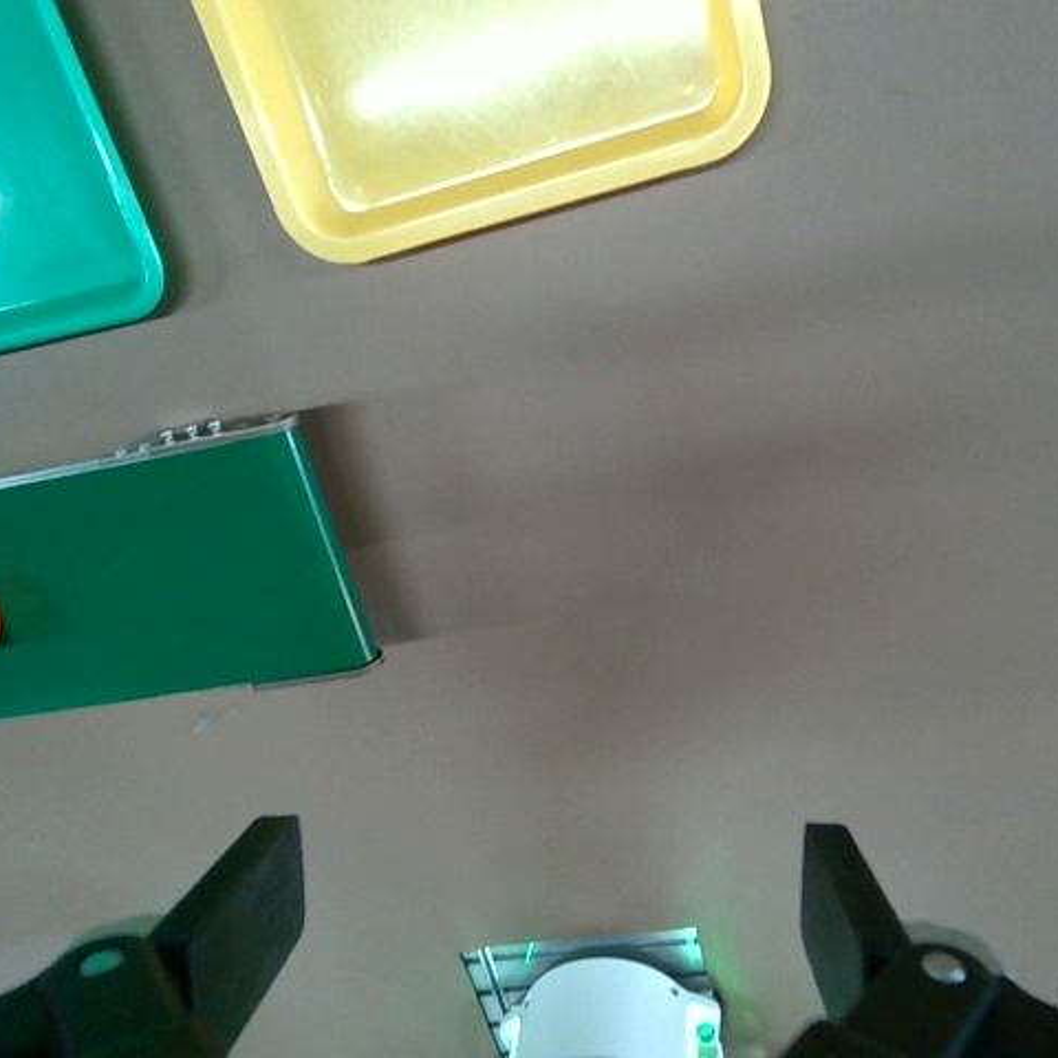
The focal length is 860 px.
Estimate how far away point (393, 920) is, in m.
0.70
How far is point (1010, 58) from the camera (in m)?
0.42
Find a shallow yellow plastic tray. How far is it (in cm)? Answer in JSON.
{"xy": [408, 122], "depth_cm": 45.4}
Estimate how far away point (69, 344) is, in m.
0.52
